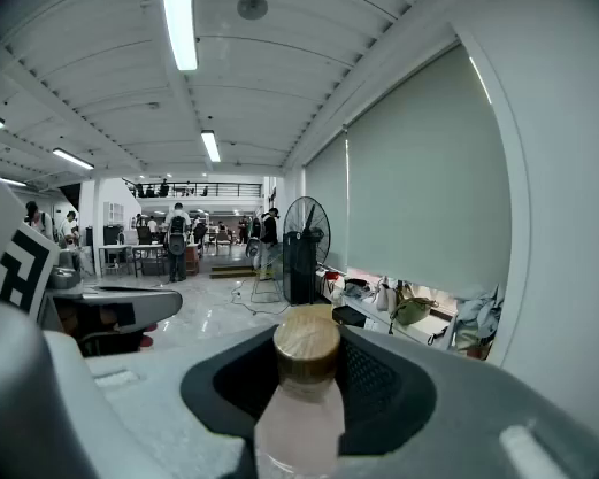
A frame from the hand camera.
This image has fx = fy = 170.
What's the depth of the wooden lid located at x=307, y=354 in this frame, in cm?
7.8
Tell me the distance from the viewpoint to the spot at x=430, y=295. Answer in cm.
135.7
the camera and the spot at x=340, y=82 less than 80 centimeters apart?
no
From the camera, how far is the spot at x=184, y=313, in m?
2.045
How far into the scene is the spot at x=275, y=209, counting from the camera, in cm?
367.8
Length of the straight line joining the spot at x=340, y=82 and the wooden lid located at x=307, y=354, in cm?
255.2
